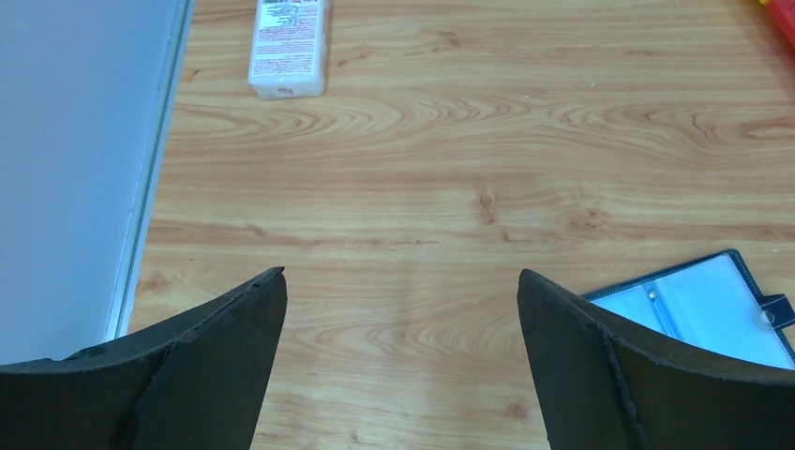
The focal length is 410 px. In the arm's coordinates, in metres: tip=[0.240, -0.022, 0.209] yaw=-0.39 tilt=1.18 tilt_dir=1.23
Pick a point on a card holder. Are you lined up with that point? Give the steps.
Card holder: pixel (699, 302)
Spot straight below the gripper: (427, 316)
Offset right in the picture ≈ 0.214 m
Offset up in the picture ≈ 0.010 m
Picture right, in the arm's axes = (cos(yaw), sin(yaw)) = (cos(-0.39), sin(-0.39)) = (0.925, -0.380)
Picture up, in the arm's axes = (-sin(yaw), cos(yaw)) = (0.380, 0.925)
Move = offset right × picture right + offset up × picture up = 0.214 × (0.925, -0.380) + 0.010 × (0.380, 0.925) = (0.202, -0.072) m
Target = tip + move = (0.240, -0.022) + (0.202, -0.072) = (0.442, -0.094) m
Distance to move = √(0.202² + (-0.072)²) = 0.214 m
Lined up (within 0.02 m)? 0.214 ≥ 0.02, so no
